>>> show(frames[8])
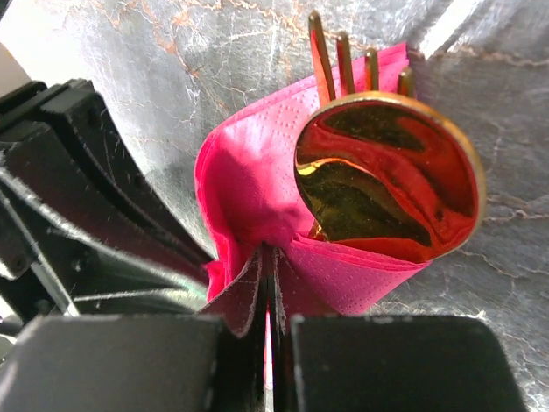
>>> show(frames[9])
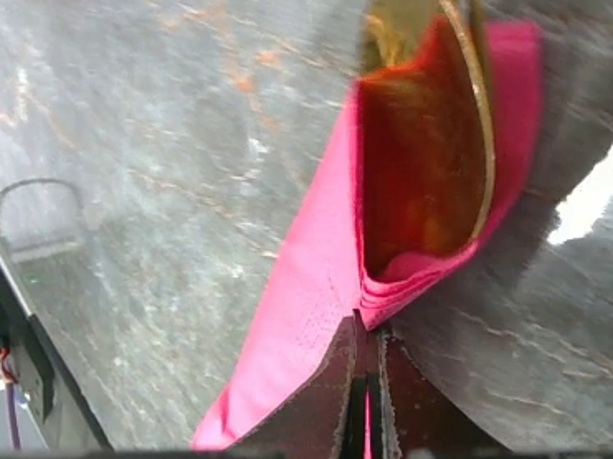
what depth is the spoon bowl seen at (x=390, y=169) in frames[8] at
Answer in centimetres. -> 8.2 centimetres
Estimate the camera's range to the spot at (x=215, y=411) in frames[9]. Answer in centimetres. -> 24.7 centimetres
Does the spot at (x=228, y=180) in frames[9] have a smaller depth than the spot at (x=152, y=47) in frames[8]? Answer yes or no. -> no
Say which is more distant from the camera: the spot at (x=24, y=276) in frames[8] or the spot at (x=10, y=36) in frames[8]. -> the spot at (x=10, y=36) in frames[8]
